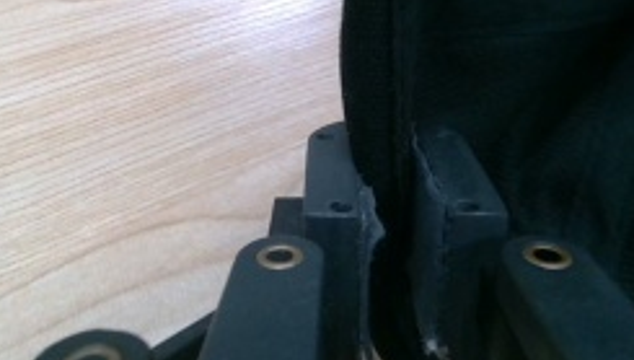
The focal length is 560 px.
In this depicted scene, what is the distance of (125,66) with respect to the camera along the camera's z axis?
0.173 m

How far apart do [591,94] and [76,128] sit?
145 millimetres

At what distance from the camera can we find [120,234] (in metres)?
0.142

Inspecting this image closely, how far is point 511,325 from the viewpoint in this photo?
64mm

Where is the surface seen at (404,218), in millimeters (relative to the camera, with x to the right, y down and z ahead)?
(14, 6, 88)

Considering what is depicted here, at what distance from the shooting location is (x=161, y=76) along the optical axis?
171mm

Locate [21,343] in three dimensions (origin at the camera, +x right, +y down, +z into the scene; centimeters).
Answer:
(-6.5, 3.6, 12.6)

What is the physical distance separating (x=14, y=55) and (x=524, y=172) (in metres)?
0.154

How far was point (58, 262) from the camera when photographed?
0.137 m

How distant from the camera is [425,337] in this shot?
0.080 meters

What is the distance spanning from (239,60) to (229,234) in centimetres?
6.1

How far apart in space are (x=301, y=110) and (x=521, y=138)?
0.063 metres

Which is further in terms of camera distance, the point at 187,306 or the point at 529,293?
the point at 187,306

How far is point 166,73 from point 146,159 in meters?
0.032

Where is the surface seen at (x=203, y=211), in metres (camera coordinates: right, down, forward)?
(-0.030, 0.008, 0.147)

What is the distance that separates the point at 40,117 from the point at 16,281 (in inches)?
1.95

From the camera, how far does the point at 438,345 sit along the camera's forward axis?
0.257 feet

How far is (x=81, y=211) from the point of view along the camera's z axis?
0.144m

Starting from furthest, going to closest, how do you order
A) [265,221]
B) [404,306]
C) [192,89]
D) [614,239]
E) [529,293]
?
[192,89], [265,221], [614,239], [404,306], [529,293]

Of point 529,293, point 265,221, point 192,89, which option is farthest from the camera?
point 192,89

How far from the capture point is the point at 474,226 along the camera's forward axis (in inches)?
2.87

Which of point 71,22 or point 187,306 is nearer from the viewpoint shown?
point 187,306

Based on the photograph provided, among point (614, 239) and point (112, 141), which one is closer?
point (614, 239)
